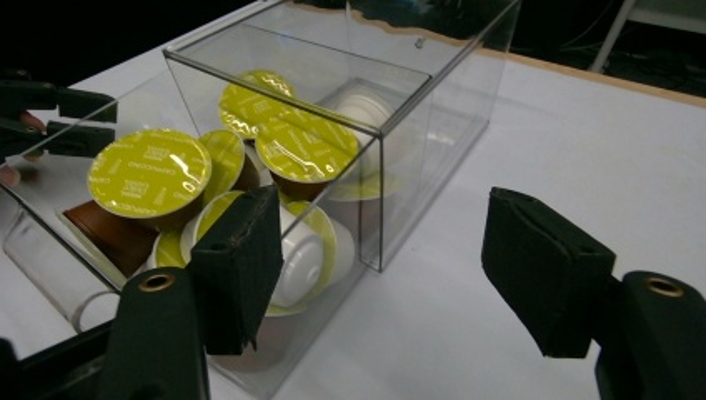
Operator: Which sits in front relative to the camera, point (94, 140) or the box wall at pixel (400, 125)?
Robot: box wall at pixel (400, 125)
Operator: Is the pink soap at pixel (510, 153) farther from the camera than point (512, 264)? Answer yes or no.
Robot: not visible
